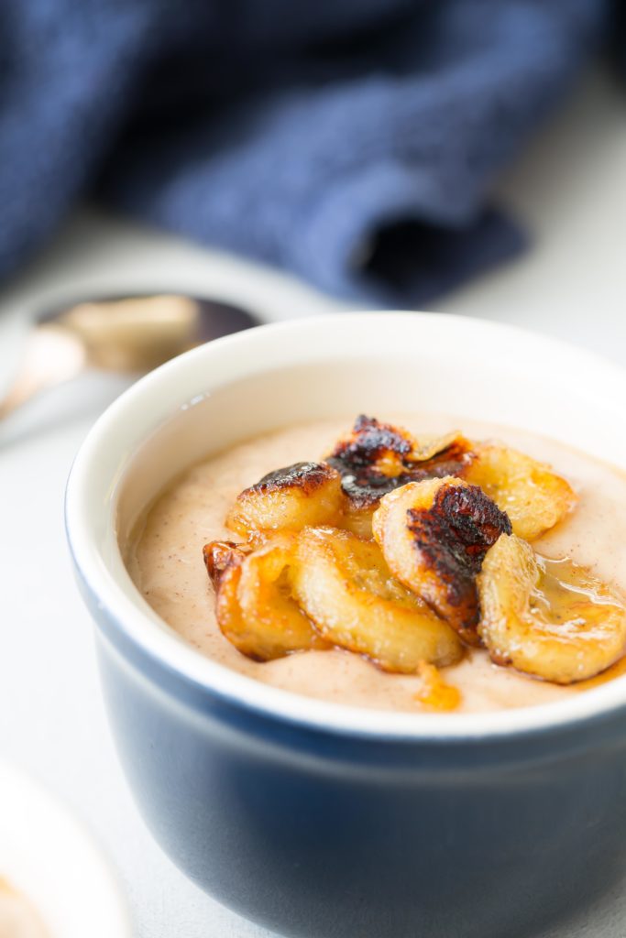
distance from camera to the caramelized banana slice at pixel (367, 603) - 10.8 in.
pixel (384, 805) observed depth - 10.0 in.
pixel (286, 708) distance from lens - 9.7 in.
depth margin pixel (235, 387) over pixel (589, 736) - 3.2 in.
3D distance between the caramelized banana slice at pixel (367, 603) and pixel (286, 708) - 1.2 in.
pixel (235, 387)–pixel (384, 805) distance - 4.0 in.
